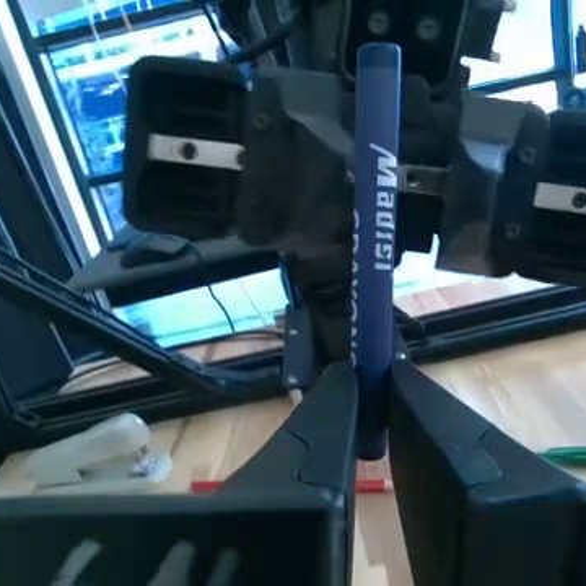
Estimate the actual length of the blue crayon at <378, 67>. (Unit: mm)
The length of the blue crayon at <378, 67> is about 79 mm.
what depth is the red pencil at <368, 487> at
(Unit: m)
In camera coordinates, the red pencil at <368, 487> has a depth of 0.382 m.
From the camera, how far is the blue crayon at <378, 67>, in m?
The depth of the blue crayon at <378, 67> is 0.098 m.
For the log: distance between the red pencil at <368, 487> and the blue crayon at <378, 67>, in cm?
The real-world distance between the red pencil at <368, 487> and the blue crayon at <378, 67> is approximately 33.8 cm.
